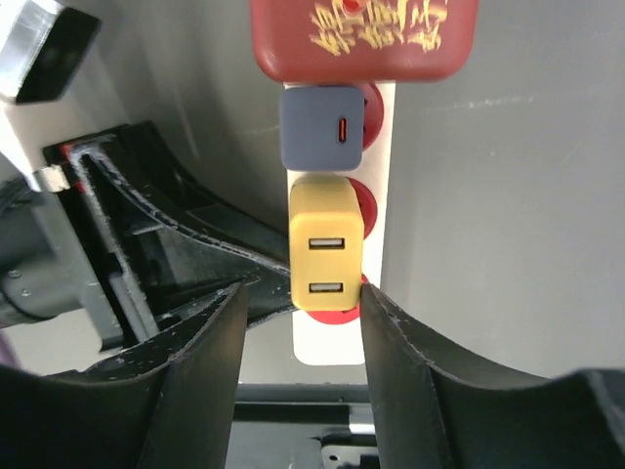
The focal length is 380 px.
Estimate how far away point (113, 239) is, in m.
0.15
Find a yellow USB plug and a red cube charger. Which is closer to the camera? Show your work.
Yellow USB plug: at (326, 227), depth: about 13.4 cm
Red cube charger: at (309, 41), depth: about 9.7 cm
Depths: 9.7 < 13.4
Answer: red cube charger
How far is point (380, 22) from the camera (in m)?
0.09
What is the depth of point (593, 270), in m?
0.21
